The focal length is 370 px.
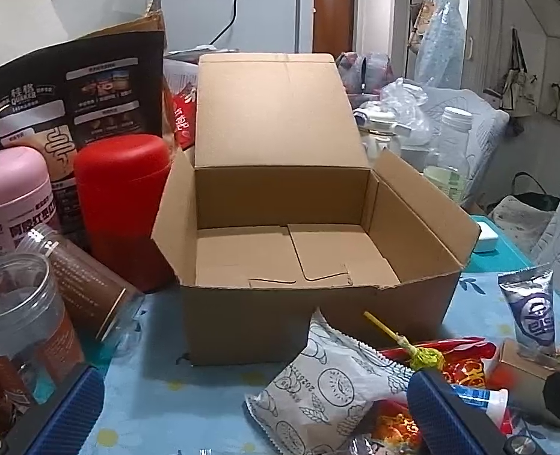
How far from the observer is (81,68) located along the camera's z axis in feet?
1.178

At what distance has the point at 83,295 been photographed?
0.918 feet

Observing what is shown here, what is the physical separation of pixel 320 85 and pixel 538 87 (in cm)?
214.0

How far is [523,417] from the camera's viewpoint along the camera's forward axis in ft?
0.804

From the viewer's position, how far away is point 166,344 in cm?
30.9

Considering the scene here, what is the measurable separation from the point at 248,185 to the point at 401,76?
10.170ft

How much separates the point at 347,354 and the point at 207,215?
0.319m

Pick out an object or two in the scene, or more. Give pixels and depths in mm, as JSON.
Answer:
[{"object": "dark pouch", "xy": [67, 111], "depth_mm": 370}, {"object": "pink canister", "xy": [19, 195], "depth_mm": 295}, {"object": "white patterned packet", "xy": [326, 394], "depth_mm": 228}, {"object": "red canister", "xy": [124, 201], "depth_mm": 345}]

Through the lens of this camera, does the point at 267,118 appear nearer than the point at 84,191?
No

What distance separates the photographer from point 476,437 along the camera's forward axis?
0.225 ft

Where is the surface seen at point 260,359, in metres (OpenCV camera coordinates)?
(-0.016, 0.110, 0.296)

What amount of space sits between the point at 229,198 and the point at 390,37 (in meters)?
3.153

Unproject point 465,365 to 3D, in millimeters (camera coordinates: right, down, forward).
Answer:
(159, 112, 267)

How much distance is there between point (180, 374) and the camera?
28.1cm

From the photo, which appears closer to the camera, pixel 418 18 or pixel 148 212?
pixel 148 212

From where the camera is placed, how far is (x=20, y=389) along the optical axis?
21.2cm

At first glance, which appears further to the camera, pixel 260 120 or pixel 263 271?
pixel 260 120

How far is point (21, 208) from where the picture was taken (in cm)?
29.8
